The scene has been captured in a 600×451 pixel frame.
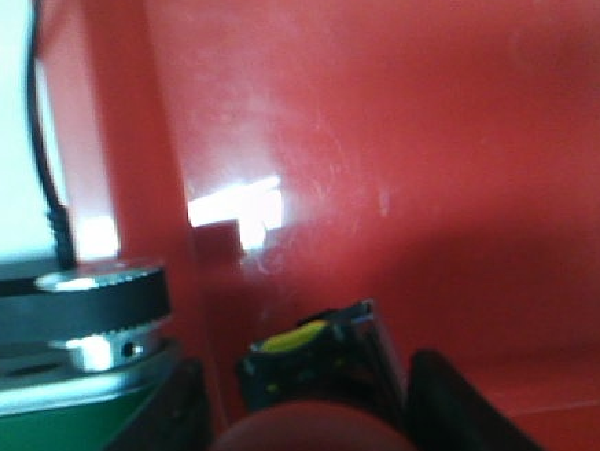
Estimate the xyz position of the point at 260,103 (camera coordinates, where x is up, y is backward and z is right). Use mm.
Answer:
(37, -208, -12)

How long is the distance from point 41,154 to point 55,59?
30 mm

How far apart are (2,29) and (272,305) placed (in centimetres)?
12.0

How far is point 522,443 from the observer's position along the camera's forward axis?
0.08 m

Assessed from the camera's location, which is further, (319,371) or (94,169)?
(94,169)

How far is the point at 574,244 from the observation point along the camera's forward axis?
205mm

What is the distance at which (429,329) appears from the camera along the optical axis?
0.685ft

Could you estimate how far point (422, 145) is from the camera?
0.676 feet

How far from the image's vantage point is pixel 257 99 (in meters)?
0.21

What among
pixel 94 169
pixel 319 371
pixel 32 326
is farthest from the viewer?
pixel 94 169

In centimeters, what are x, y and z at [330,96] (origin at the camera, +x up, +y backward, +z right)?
(3.9, -20.7, 0.9)

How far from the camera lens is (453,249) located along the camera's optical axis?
0.681 ft

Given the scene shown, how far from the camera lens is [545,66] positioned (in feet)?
0.66

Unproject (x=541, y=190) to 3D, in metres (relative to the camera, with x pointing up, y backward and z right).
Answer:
(0.011, -0.205, 0.073)

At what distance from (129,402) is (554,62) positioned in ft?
0.50

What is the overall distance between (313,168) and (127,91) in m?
0.06

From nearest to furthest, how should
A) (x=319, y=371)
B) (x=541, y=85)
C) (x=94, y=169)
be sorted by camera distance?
(x=319, y=371)
(x=94, y=169)
(x=541, y=85)

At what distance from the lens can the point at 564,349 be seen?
8.10 inches

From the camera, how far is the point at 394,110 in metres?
0.21

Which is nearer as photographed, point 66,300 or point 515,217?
point 66,300

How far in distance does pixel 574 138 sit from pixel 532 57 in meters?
0.03

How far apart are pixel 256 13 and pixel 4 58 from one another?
8.0 centimetres

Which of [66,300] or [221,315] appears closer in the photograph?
[66,300]
